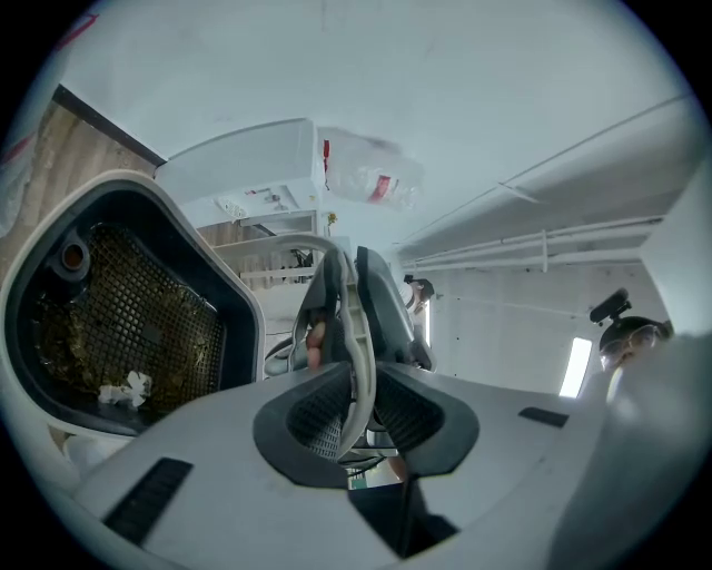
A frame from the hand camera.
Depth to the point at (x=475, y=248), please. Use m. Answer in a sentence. In this image, the depth of the point at (x=475, y=248) is roughly 1.85 m.
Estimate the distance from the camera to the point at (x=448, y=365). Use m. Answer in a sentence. The camera's distance to the point at (x=448, y=365) comes out to 3.63 m.
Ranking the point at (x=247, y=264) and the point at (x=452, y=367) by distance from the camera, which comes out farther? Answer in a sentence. Between the point at (x=247, y=264) and the point at (x=452, y=367), the more distant from the lens is the point at (x=452, y=367).
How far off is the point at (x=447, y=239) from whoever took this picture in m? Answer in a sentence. From the viewpoint of this photo, the point at (x=447, y=239) is 2.53 m away.
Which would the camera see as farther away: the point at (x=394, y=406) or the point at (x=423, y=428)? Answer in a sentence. Of the point at (x=394, y=406) and the point at (x=423, y=428), the more remote from the camera is the point at (x=394, y=406).
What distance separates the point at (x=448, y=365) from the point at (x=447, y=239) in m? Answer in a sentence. Between the point at (x=448, y=365) and the point at (x=447, y=239), the distance is 3.06 m.
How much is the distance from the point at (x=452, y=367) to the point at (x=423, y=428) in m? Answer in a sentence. A string stretched from the point at (x=452, y=367) to the point at (x=423, y=428) would measure 4.54 m.
